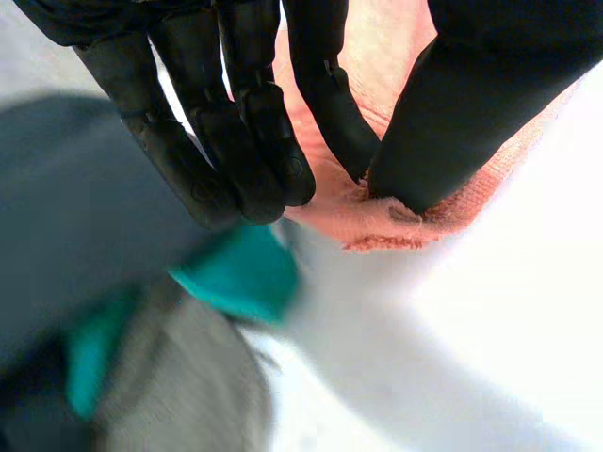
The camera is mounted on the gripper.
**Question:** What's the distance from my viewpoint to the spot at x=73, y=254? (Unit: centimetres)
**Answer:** Somewhere near 22.7 centimetres.

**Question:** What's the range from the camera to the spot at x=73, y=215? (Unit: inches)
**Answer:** Roughly 9.4 inches.

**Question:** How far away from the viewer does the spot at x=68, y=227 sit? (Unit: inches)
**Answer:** Somewhere near 9.3 inches.

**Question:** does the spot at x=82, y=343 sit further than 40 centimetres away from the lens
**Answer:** No.

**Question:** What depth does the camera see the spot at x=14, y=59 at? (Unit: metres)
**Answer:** Estimated at 0.495 metres.

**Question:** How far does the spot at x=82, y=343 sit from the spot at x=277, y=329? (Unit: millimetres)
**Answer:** Approximately 124 millimetres.

